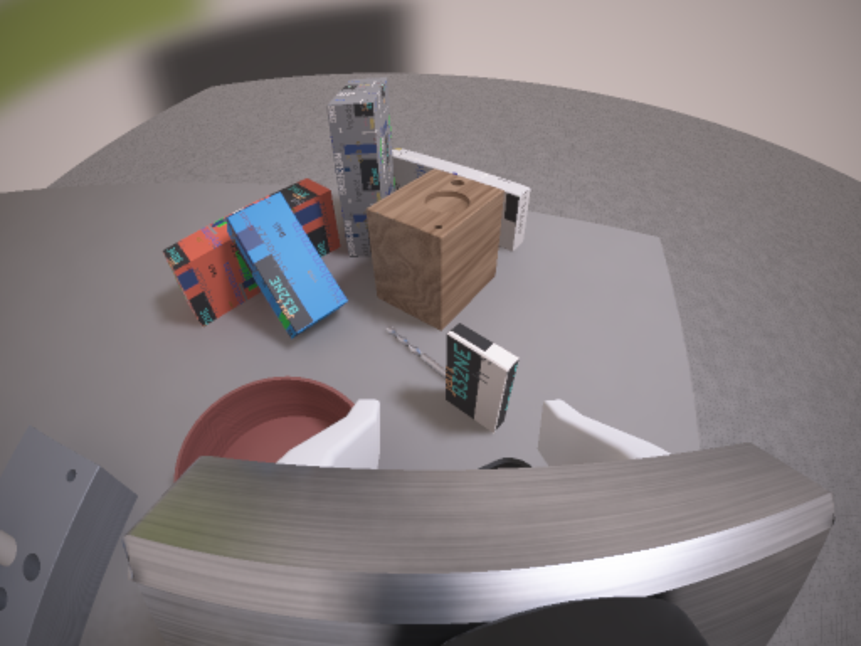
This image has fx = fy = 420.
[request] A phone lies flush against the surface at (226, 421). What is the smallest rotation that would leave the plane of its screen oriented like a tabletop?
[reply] 80 deg.
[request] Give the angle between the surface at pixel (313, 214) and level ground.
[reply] 90 deg.
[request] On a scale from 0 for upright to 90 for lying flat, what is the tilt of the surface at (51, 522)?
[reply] 90 deg.
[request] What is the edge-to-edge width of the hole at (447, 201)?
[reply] 2.9 cm.
